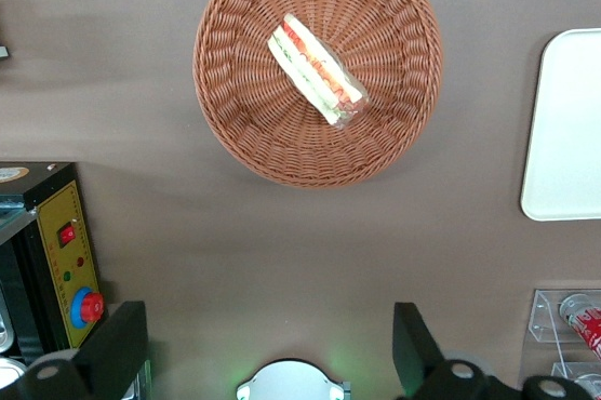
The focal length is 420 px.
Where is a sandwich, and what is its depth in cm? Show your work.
Position in the image: (315, 71)
Opposite edges: (296, 86), (333, 54)
Size in the image = sqrt((333 - 296)^2 + (86 - 54)^2) = 49 px
Physical size: about 5.3 cm
Distance from the camera = focal length * physical size / size in the image = 420 * 5.3 / 49 = 45.4 cm
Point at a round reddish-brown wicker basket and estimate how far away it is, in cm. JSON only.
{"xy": [249, 125], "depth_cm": 56.0}
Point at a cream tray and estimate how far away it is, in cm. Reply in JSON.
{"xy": [593, 125], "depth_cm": 56.7}
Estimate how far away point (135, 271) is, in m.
0.66
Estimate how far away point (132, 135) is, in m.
0.58
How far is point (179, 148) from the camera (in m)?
0.59
